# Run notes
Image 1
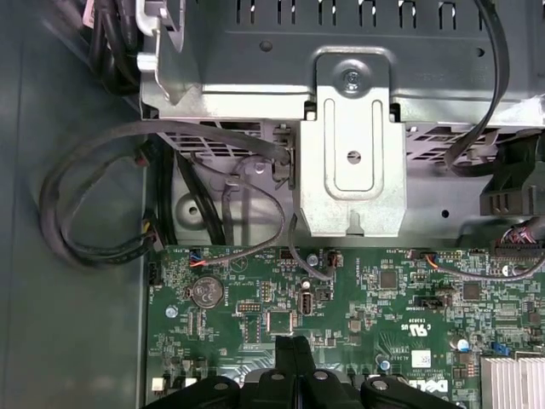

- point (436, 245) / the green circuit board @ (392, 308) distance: 5.8 cm
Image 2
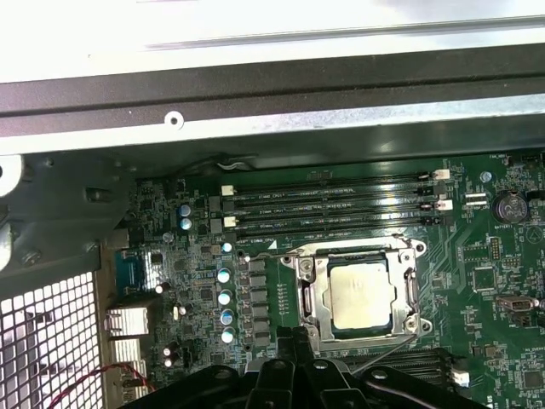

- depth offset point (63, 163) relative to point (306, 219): -10.9 cm
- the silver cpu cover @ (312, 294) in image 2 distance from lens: 22.9 cm
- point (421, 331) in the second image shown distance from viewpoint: 23.4 cm
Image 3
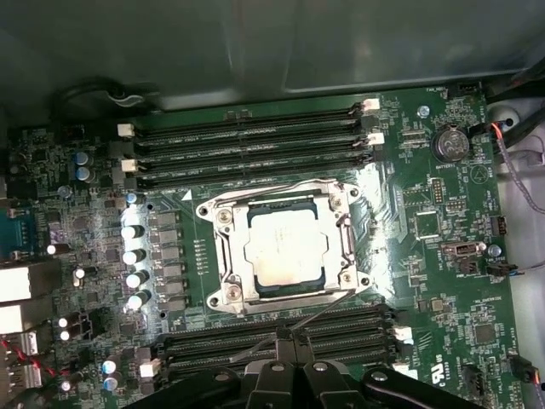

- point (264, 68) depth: 17.2 cm
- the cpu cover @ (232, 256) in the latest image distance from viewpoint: 20.2 cm
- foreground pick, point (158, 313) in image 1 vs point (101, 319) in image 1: Point (101, 319) in image 1
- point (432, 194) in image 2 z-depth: 22.9 cm
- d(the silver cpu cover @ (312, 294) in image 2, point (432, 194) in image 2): 10.7 cm
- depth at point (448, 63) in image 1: 15.5 cm
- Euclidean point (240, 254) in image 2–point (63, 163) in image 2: 13.2 cm
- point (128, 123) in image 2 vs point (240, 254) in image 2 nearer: Point (128, 123) in image 2
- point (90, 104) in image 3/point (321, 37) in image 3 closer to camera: Point (321, 37) in image 3
